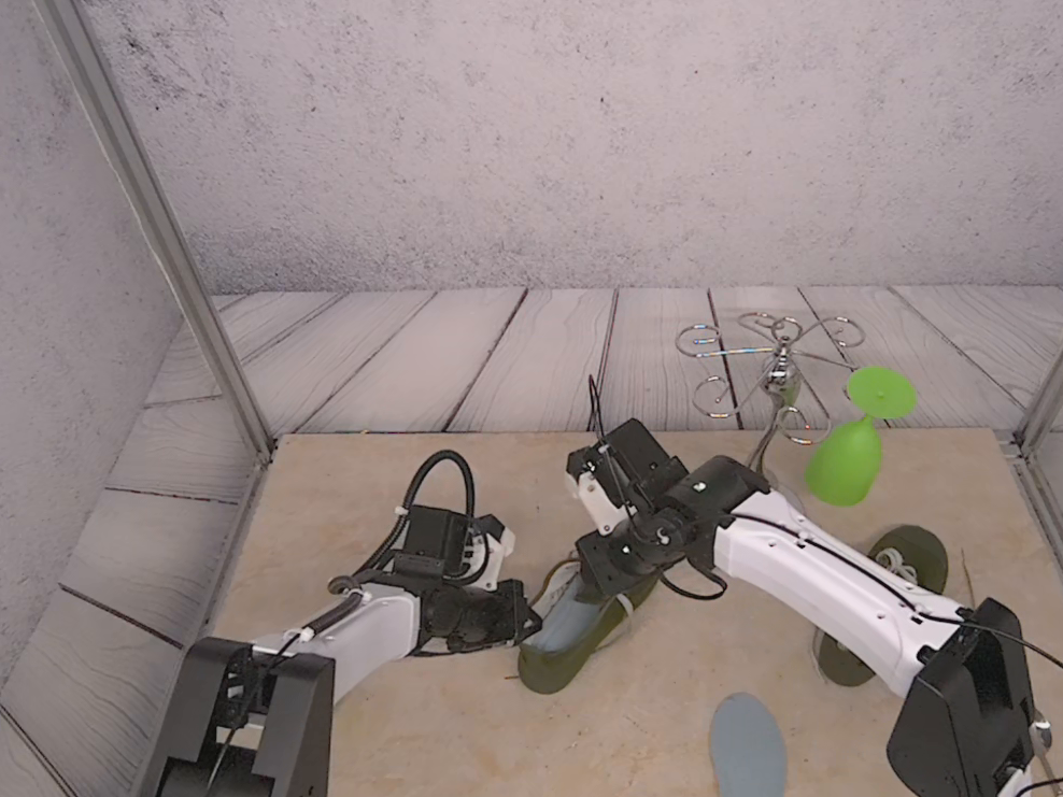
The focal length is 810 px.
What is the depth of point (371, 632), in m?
0.623
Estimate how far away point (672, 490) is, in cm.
64.9
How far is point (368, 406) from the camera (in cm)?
123.1
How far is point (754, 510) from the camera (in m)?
0.621
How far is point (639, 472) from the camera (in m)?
0.692
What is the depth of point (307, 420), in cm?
125.3
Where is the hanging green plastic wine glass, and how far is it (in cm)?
(844, 461), 96.0 cm
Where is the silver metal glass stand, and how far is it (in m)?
(767, 363), 0.926 m
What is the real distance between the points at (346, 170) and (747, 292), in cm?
52.2
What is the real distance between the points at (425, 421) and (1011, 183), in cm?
85.3
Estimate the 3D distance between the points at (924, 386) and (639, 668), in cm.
61.4
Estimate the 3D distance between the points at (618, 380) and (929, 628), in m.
0.736
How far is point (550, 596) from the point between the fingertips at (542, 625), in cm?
3.8
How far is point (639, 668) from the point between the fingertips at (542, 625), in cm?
13.3
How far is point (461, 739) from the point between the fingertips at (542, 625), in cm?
15.9
